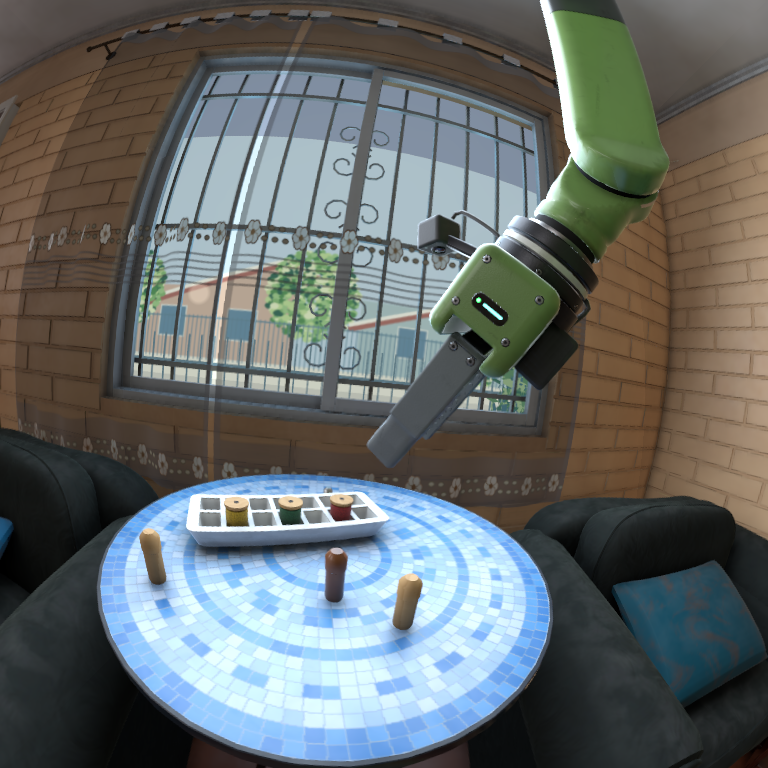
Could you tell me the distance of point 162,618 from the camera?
19.9cm

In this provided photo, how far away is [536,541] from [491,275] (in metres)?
0.64

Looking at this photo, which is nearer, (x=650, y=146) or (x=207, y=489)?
(x=650, y=146)

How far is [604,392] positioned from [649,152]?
1.05m

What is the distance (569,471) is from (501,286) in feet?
3.42

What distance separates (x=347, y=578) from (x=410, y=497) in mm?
280

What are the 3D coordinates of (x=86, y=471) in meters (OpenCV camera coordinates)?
(-0.587, 0.173, 0.455)

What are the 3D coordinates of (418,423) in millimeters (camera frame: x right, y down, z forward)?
(20, 22, 187)

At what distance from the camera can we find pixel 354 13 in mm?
669

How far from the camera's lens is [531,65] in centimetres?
80.8

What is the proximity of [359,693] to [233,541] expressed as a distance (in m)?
0.24

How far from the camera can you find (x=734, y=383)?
703 millimetres

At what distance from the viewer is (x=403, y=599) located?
9.87 inches

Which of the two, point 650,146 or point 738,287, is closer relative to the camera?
point 650,146

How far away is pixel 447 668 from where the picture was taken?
20.4 centimetres

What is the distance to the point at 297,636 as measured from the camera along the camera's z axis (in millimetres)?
228

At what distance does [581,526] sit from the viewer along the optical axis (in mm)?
594

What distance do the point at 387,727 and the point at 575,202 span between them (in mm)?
348

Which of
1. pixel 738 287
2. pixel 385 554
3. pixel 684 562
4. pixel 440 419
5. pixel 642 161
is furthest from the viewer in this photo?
pixel 738 287

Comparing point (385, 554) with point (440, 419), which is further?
point (385, 554)

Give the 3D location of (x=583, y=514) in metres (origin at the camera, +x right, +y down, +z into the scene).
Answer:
(0.447, 0.292, 0.613)

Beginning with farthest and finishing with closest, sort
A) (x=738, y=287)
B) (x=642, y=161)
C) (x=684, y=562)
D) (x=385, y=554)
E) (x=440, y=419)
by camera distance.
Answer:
(x=738, y=287)
(x=684, y=562)
(x=385, y=554)
(x=440, y=419)
(x=642, y=161)

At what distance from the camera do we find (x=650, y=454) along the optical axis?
3.430ft
